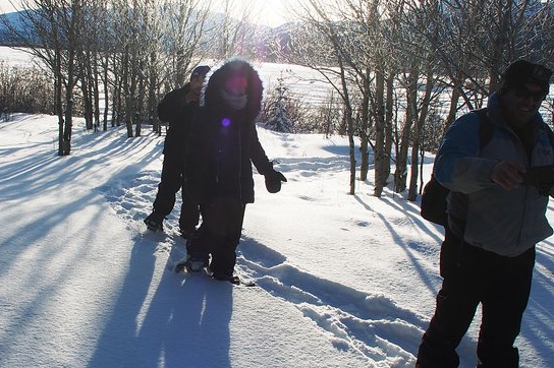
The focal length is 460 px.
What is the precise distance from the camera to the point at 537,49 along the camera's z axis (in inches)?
198

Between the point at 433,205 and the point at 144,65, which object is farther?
the point at 144,65

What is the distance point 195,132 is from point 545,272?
2.99m

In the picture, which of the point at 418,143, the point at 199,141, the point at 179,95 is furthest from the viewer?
the point at 418,143

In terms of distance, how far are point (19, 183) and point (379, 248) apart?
477cm

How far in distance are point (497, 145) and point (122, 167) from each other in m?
7.11

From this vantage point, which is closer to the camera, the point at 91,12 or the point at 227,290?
the point at 227,290

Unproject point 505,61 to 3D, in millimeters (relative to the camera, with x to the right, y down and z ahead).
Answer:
(2105, -1130, 4333)

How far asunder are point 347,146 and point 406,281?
13.6 metres

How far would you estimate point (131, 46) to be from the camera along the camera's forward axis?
1601cm

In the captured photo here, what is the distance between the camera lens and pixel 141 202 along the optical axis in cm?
548

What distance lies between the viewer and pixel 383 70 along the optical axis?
783cm

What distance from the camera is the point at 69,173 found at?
7.17 metres

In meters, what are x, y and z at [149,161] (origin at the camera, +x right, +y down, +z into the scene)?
(-2.66, -0.48, 9.53)

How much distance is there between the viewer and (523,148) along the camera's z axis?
1.96 metres

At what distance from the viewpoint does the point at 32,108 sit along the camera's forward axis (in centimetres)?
2384

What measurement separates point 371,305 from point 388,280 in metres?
0.46

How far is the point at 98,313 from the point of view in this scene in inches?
100

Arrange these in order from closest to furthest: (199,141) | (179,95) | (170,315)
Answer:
(170,315)
(199,141)
(179,95)

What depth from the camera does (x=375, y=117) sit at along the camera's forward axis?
8.30 meters

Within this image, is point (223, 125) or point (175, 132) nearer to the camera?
point (223, 125)

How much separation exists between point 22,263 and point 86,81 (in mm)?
18128

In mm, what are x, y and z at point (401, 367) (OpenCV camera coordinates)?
(637, 941, 2354)
